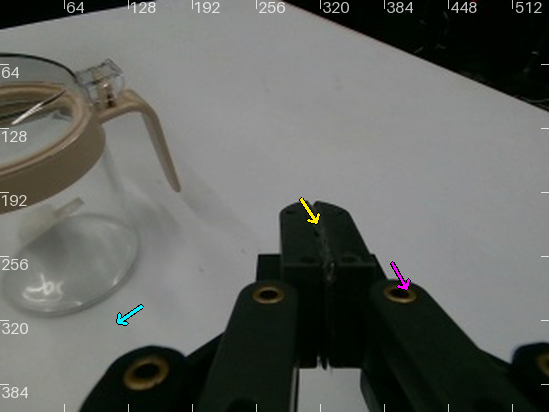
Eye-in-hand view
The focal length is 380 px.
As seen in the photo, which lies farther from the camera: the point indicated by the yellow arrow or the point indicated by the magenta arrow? the point indicated by the yellow arrow
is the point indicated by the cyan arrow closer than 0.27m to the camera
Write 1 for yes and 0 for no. 1
